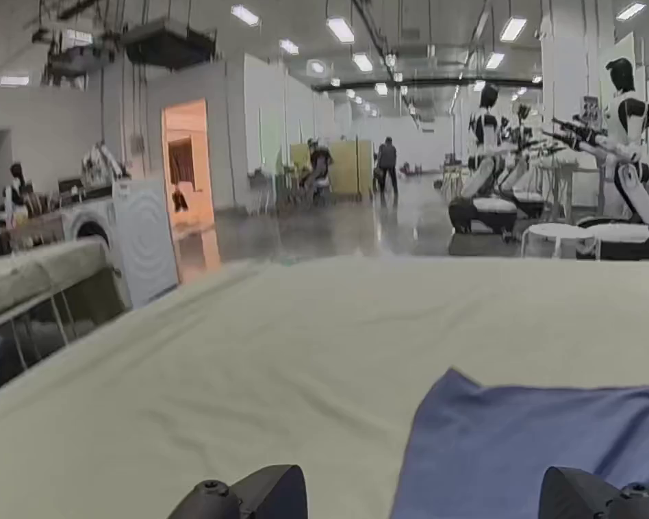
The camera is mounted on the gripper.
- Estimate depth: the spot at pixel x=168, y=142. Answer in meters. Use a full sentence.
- From where the picture was taken, the spot at pixel x=168, y=142 is about 7.742 m away.
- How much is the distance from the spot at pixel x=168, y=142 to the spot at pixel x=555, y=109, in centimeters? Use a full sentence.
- In the real scene, the spot at pixel x=168, y=142 and the spot at pixel x=555, y=109 are separated by 729.2 cm, point to point.
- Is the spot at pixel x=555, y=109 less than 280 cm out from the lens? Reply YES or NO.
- NO.
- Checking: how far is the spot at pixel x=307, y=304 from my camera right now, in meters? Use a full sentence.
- The distance from the camera to the spot at pixel x=307, y=304 is 0.815 m.
